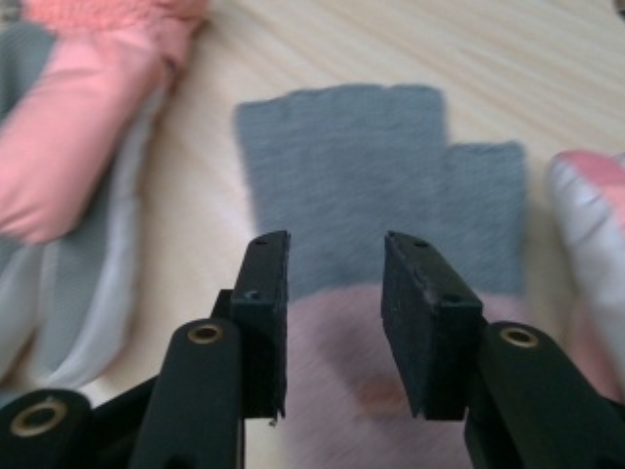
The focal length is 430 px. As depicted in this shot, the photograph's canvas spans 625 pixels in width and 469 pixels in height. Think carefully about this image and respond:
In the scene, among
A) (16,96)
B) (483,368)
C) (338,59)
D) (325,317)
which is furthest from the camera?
(338,59)

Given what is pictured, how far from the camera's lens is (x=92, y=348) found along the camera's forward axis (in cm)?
12.2

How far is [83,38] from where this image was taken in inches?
6.45

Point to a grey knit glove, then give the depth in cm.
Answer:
[379,196], 16.2 cm

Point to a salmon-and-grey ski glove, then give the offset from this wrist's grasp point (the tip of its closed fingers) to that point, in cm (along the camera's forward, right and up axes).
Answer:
[28, 186], offset (0.5, -8.6, 2.0)

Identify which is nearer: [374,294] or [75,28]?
[374,294]

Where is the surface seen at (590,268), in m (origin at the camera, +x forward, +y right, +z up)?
(0.120, 0.077, -0.009)

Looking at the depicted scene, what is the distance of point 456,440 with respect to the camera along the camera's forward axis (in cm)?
11.8

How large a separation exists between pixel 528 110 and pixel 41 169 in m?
0.198

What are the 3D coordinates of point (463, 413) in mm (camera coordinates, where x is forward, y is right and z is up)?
(75, 27, -31)

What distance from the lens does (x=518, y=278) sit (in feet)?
0.482

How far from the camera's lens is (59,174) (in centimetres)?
12.3

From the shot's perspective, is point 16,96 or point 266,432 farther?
point 16,96

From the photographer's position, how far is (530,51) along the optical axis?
215 millimetres

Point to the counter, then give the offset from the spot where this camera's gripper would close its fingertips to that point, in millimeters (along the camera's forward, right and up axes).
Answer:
(489, 67), offset (98, 83, 88)

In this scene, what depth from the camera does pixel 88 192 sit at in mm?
131

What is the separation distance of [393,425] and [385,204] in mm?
76

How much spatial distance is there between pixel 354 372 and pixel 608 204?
8.7cm

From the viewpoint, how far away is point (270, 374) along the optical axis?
0.241 feet
